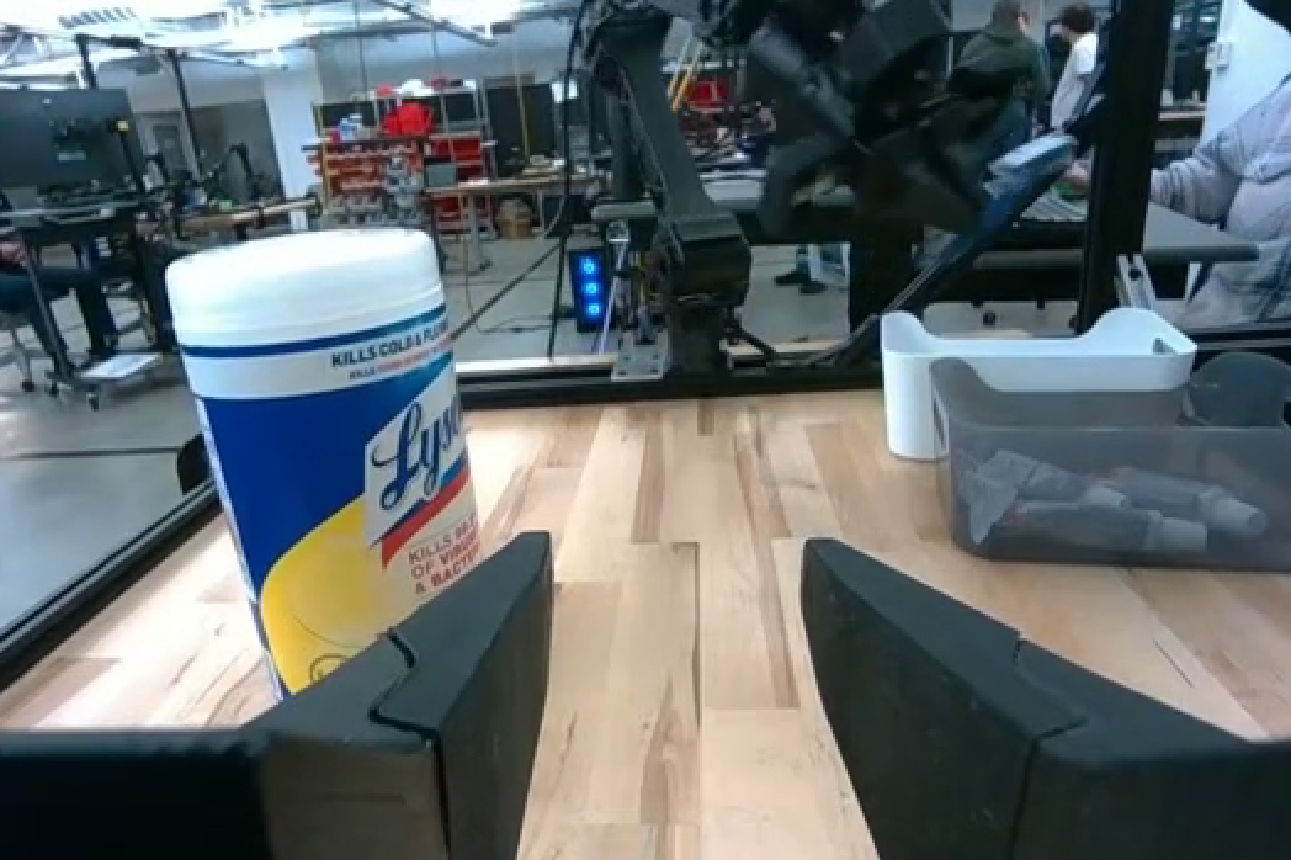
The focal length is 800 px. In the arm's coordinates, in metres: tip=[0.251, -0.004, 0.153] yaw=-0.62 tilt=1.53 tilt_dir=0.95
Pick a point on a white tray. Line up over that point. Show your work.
White tray: pixel (1132, 356)
Where the gripper would land: below the image
Error right in the image ≈ 0.255 m
Error up in the image ≈ 0.297 m
Image right, in the arm's axes = (cos(yaw), sin(yaw)) = (cos(-0.62), sin(-0.62)) = (0.814, -0.581)
Image up, in the arm's axes = (-sin(yaw), cos(yaw)) = (0.581, 0.814)
Move = error right * image right + error up * image up = 0.255 * (0.814, -0.581) + 0.297 * (0.581, 0.814) = (0.380, 0.094) m
New position = tip + move = (0.251, -0.004) + (0.380, 0.094) = (0.631, 0.090) m
Distance to move = sqrt(0.380^2 + 0.094^2) = 0.391 m
Lined up already (within 0.02 m)? 0.391 >= 0.02, so no
